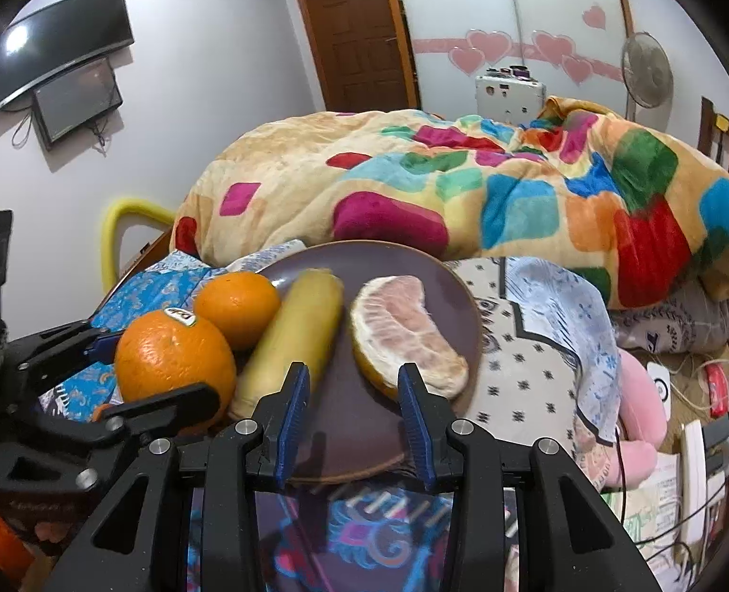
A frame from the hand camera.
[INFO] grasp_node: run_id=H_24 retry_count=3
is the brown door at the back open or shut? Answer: Looks shut
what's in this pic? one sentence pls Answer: A black gripper with blue-lined fingers is in front of a dark round plate holding fruit and a yellowish-green item, with a colorful blanket and a brown door behind.
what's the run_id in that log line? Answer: The run_id is H_24.
Compute the depth of point (550, 197) in camera coordinates. Answer: It's roughly 35.4 cm from the lens.
nearer the camera? point (160, 502) or point (446, 258) Answer: That's point (160, 502).
The point at (454, 186) nearer to the lens than the plate at (359, 442)? Write 1 for yes and 0 for no. Answer: 0
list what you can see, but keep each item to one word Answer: Gripper, plate, oranges, blanket, fan, door, screen, case
